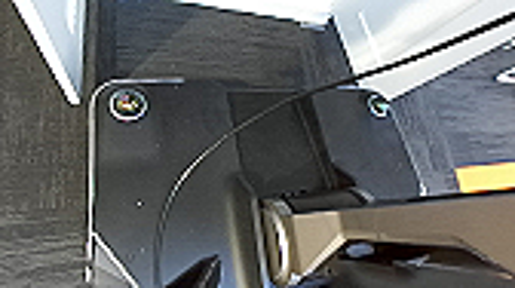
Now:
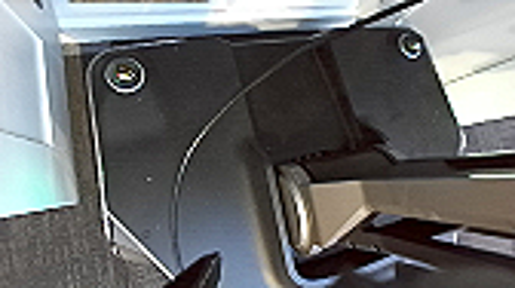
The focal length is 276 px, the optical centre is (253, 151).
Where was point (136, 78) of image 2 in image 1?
[139, 108]
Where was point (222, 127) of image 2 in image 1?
[212, 160]
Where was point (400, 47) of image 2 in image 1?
[369, 106]
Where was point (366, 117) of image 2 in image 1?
[340, 163]
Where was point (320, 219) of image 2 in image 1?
[300, 247]
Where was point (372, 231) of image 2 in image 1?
[347, 259]
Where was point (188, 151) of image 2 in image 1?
[179, 179]
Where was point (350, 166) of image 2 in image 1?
[327, 203]
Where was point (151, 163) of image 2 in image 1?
[142, 188]
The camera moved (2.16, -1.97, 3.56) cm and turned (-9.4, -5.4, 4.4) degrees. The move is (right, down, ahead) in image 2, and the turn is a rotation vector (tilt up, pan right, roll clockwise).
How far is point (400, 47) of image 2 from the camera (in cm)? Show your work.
Same point in image 1: (369, 106)
Lens distortion: small
Corrected for the turn = (369, 106) rotated by (9.4, 5.4, -4.4) degrees = (401, 44)
Parallax in y = 44 − 47 = -3 px, too small to triangulate
Estimated depth ≈ 54.9 cm
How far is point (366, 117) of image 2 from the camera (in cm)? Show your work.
Same point in image 1: (340, 163)
Lens distortion: small
Corrected for the turn = (340, 163) rotated by (9.4, 5.4, -4.4) degrees = (369, 109)
Parallax in y = 109 − 117 = -8 px, too small to triangulate
Estimated depth ≈ 49.3 cm
